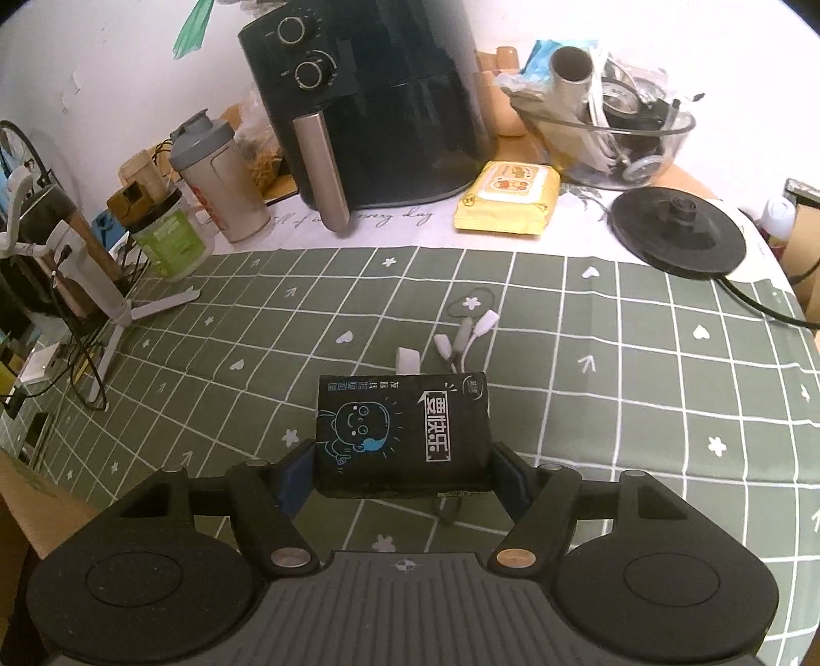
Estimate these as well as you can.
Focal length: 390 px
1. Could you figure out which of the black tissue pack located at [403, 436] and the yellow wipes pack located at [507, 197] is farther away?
the yellow wipes pack
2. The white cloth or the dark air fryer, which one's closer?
the dark air fryer
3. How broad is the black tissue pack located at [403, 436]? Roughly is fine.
6 centimeters
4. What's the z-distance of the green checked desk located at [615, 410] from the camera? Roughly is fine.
22 centimeters
